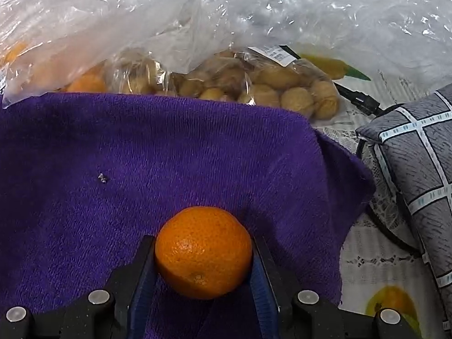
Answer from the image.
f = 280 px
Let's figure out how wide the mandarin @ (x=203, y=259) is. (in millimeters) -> 38 millimeters
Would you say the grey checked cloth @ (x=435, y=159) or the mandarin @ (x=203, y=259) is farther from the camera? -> The grey checked cloth
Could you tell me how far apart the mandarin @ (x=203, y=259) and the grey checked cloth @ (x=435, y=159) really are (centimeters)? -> 13.8 centimeters
